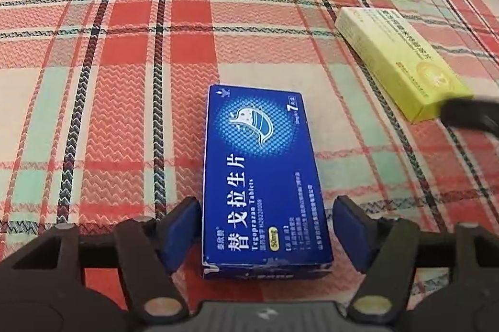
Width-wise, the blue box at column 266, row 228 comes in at 53 mm.
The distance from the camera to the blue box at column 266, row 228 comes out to 143 mm.
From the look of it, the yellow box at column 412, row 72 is 249 mm from the camera.
